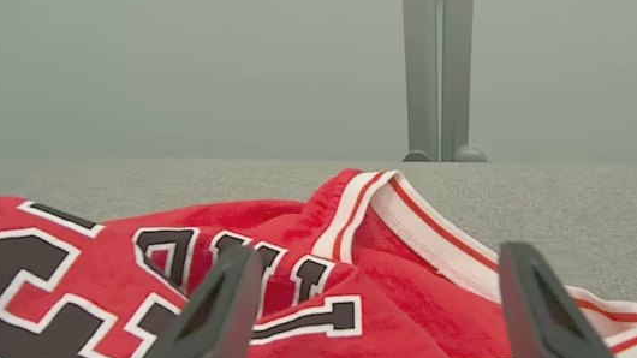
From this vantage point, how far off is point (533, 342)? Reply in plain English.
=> Point (533, 342) has a depth from the camera of 8.2 centimetres.
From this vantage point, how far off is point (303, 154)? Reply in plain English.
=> Point (303, 154) has a depth from the camera of 77.4 centimetres.
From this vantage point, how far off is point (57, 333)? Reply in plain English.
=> Point (57, 333) has a depth from the camera of 18.7 centimetres.
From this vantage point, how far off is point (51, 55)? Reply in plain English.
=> Point (51, 55) has a depth from the camera of 80.4 centimetres.
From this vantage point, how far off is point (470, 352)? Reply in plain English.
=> Point (470, 352) has a depth from the camera of 22.4 centimetres.
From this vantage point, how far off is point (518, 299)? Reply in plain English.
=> Point (518, 299) has a depth from the camera of 9.1 centimetres.
